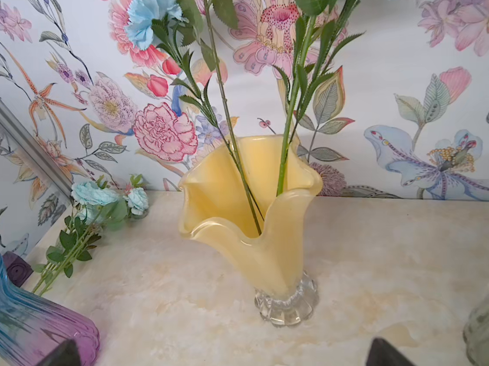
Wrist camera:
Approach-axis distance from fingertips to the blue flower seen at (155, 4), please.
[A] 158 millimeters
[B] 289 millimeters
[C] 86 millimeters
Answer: B
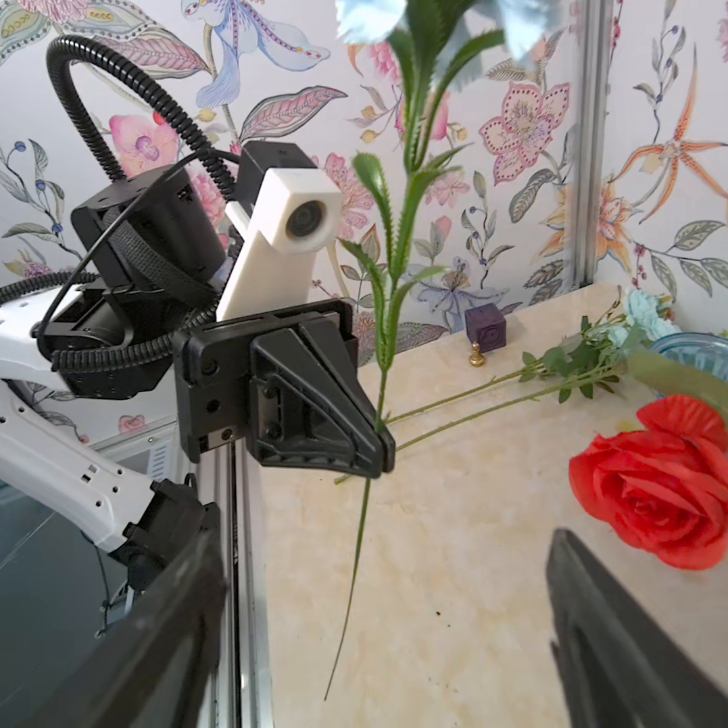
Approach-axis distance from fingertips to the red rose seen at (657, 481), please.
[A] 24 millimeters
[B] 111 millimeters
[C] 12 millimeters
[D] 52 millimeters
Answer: B
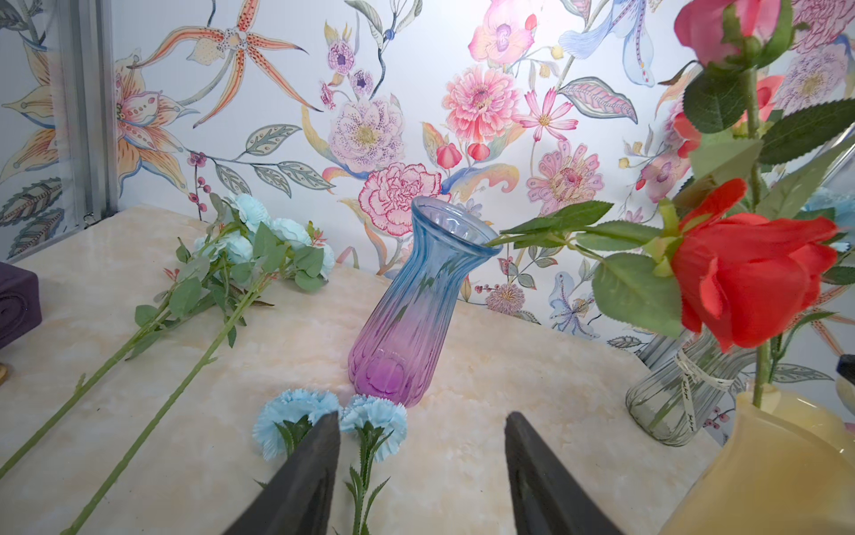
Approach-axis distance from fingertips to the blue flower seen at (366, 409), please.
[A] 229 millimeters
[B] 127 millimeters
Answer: B
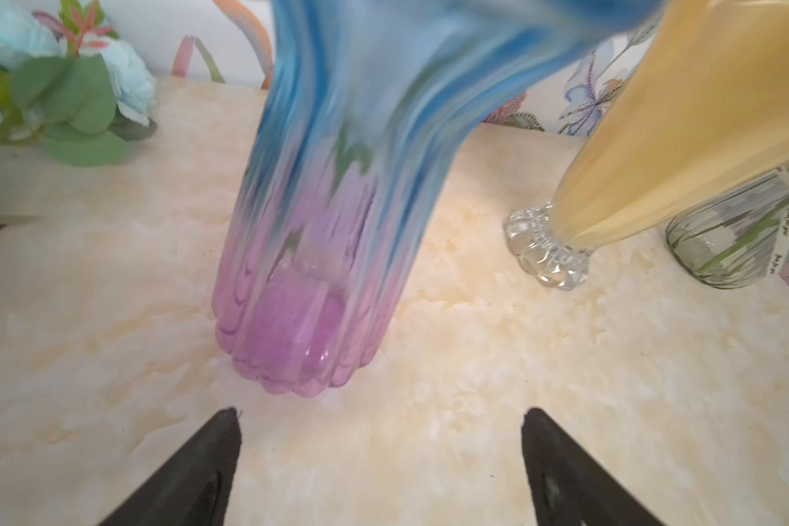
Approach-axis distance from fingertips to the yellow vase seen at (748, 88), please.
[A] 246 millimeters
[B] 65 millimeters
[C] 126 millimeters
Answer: C
